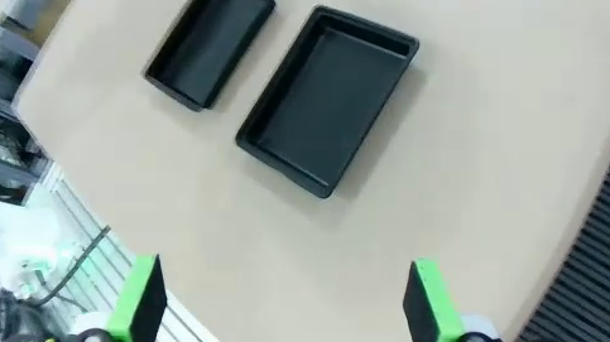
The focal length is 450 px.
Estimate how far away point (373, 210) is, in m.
0.438
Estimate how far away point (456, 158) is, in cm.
41.6
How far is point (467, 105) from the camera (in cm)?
42.5
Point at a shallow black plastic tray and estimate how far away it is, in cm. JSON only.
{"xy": [312, 116], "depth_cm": 50.3}
